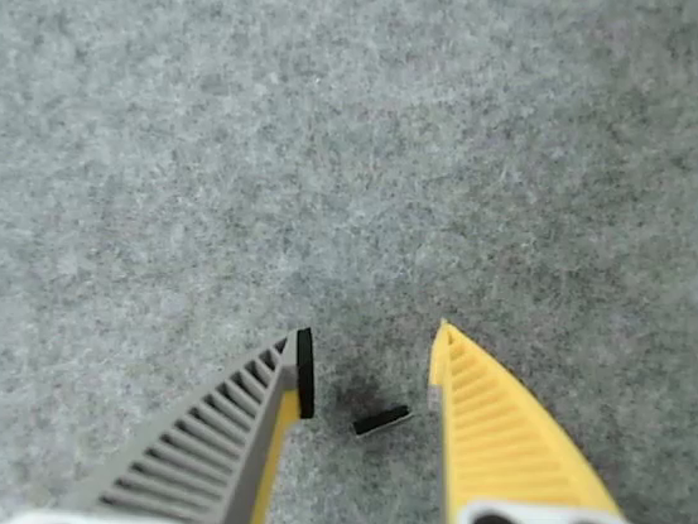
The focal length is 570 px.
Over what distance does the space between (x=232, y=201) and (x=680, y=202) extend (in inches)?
4.10

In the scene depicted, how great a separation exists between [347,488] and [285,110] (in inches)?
3.55

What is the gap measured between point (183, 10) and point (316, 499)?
12.3cm

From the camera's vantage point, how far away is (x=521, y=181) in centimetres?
13.6

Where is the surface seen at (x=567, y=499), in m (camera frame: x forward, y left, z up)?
(0.082, -0.030, -0.033)

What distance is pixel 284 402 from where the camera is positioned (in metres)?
0.11

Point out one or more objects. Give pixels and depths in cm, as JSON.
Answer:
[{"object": "small black chip", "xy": [381, 422], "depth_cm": 13.0}]

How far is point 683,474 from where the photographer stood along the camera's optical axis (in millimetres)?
129

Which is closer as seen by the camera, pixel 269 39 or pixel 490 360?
pixel 490 360

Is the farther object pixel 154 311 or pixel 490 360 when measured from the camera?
pixel 154 311

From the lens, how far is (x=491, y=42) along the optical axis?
0.458ft

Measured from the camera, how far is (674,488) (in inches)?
5.09

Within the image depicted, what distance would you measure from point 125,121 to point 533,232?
0.336 feet

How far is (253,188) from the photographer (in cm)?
13.8

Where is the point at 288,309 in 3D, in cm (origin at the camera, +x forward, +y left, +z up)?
(13.6, 1.4, -1.1)

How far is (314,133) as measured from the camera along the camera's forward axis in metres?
0.14

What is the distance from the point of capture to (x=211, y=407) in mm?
102
